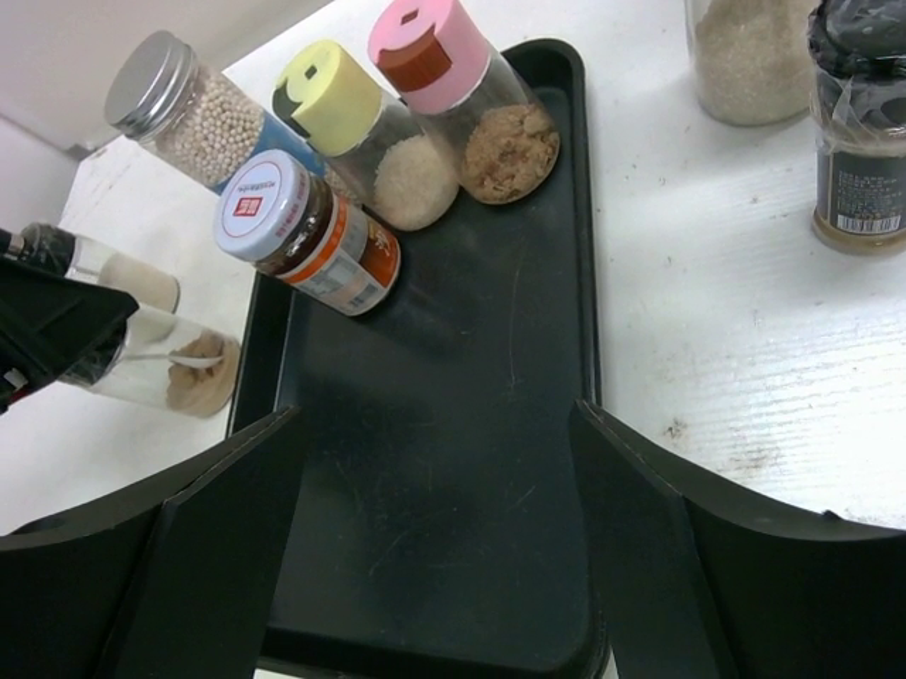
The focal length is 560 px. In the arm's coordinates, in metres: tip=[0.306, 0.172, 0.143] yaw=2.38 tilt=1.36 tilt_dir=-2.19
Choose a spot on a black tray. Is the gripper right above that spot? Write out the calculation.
Black tray: at (435, 562)
Going straight down, the gripper lands at: (597, 490)
Offset right in the picture ≈ -0.085 m
Offset up in the picture ≈ -0.026 m
Picture right, in the arm's axes = (cos(yaw), sin(yaw)) = (cos(2.38), sin(2.38)) = (-0.724, 0.690)
Picture up, in the arm's axes = (-sin(yaw), cos(yaw)) = (-0.690, -0.724)
Move = offset right × picture right + offset up × picture up = -0.085 × (-0.724, 0.690) + (-0.026) × (-0.690, -0.724) = (0.079, -0.040) m
New position = tip + move = (0.306, 0.172) + (0.079, -0.040) = (0.385, 0.132) m
Distance to move = √(0.079² + (-0.040)²) = 0.089 m
Lined up (within 0.02 m)? 0.089 ≥ 0.02, so no
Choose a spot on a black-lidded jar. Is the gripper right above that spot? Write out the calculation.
Black-lidded jar: at (857, 38)
Going straight down, the gripper lands at: (597, 490)
Offset right in the picture ≈ 0.118 m
Offset up in the picture ≈ 0.085 m
Picture right, in the arm's axes = (cos(yaw), sin(yaw)) = (cos(2.38), sin(2.38)) = (-0.724, 0.690)
Picture up, in the arm's axes = (-sin(yaw), cos(yaw)) = (-0.690, -0.724)
Move = offset right × picture right + offset up × picture up = 0.118 × (-0.724, 0.690) + 0.085 × (-0.690, -0.724) = (-0.144, 0.020) m
New position = tip + move = (0.306, 0.172) + (-0.144, 0.020) = (0.162, 0.192) m
Distance to move = √((-0.144)² + 0.020²) = 0.145 m
Lined up (within 0.02 m)? 0.145 ≥ 0.02, so no
